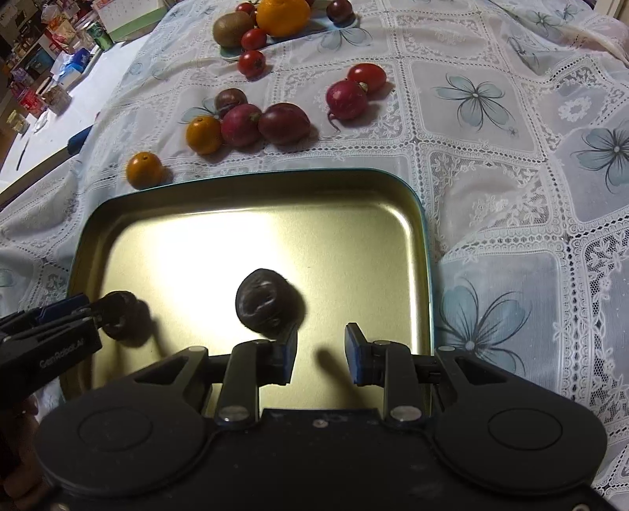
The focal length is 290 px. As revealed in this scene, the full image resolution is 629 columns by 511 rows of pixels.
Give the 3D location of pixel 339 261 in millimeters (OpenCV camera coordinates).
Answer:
(12, 2, 209)

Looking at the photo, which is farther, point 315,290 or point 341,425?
point 315,290

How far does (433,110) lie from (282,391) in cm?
25.8

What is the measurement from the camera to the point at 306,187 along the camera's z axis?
0.705ft

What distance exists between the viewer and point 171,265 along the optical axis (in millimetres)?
229

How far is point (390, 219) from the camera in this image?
0.694 feet

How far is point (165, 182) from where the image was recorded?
0.247m

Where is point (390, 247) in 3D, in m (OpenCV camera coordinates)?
(0.049, -0.008, 0.206)

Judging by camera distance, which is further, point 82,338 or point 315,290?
point 315,290

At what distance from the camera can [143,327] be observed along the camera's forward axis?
21.6 centimetres

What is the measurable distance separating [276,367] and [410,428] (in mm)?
54

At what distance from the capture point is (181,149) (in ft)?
0.840

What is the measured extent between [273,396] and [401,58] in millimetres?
338

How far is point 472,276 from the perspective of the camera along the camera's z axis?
6.36 inches

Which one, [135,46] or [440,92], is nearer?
[440,92]

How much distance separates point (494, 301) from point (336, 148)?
16.9 centimetres

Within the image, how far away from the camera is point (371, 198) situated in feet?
0.705

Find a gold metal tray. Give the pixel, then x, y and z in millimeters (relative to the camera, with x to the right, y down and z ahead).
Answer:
(251, 228), at (-56, -24, 227)
